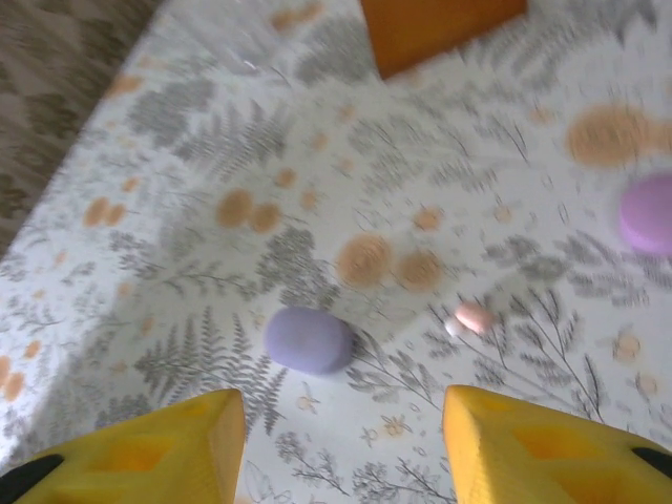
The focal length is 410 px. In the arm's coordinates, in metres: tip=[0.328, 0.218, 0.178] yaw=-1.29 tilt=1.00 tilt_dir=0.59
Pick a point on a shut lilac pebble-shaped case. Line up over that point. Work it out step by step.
Shut lilac pebble-shaped case: at (308, 339)
Where the gripper would land: (470, 442)
Gap right in the image ≈ -0.085 m
Gap up in the image ≈ 0.062 m
Image right, in the arm's axes = (cos(yaw), sin(yaw)) = (cos(-1.29), sin(-1.29)) = (0.277, -0.961)
Image up, in the arm's axes = (-sin(yaw), cos(yaw)) = (0.961, 0.277)
Move = gap right × image right + gap up × image up = -0.085 × (0.277, -0.961) + 0.062 × (0.961, 0.277) = (0.036, 0.099) m
Target = tip + move = (0.328, 0.218) + (0.036, 0.099) = (0.364, 0.317) m
Length of the move = √(0.036² + 0.099²) = 0.105 m
Lined up to begin with (within 0.02 m)? 0.105 ≥ 0.02, so no
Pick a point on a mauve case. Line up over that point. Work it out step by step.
Mauve case: at (646, 213)
Where the gripper would land: (470, 442)
Gap right in the image ≈ 0.108 m
Gap up in the image ≈ 0.098 m
Image right, in the arm's axes = (cos(yaw), sin(yaw)) = (cos(-1.29), sin(-1.29)) = (0.277, -0.961)
Image up, in the arm's axes = (-sin(yaw), cos(yaw)) = (0.961, 0.277)
Move = gap right × image right + gap up × image up = 0.108 × (0.277, -0.961) + 0.098 × (0.961, 0.277) = (0.124, -0.077) m
Target = tip + move = (0.328, 0.218) + (0.124, -0.077) = (0.452, 0.141) m
Length of the move = √(0.124² + (-0.077)²) = 0.146 m
Lined up to begin with (within 0.02 m)? 0.146 ≥ 0.02, so no
